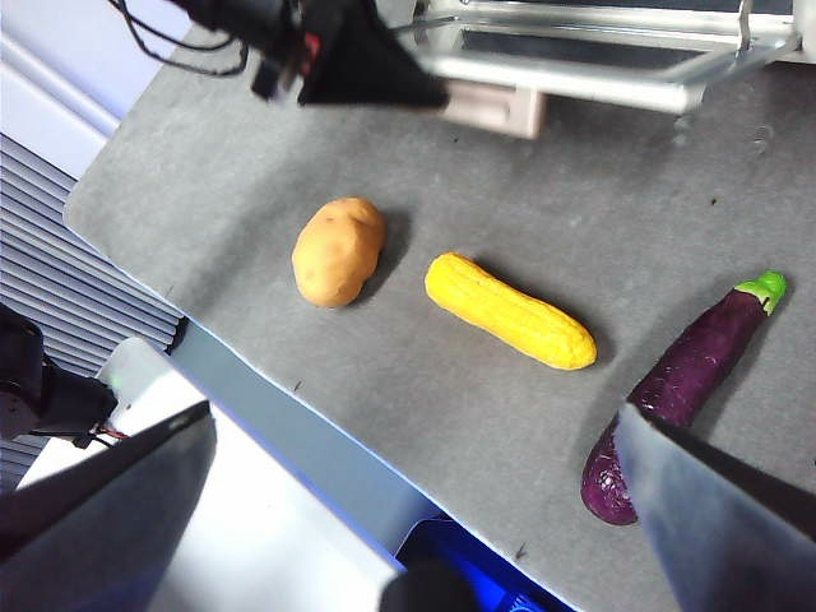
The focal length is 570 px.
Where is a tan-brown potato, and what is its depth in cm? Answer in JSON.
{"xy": [338, 250], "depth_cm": 43.2}
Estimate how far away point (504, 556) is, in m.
0.337
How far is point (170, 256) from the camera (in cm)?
61.4
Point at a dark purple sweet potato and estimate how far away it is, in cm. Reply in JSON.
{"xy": [682, 384], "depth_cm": 29.9}
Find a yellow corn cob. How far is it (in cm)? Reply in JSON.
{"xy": [509, 310], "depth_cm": 36.1}
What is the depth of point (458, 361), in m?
0.403
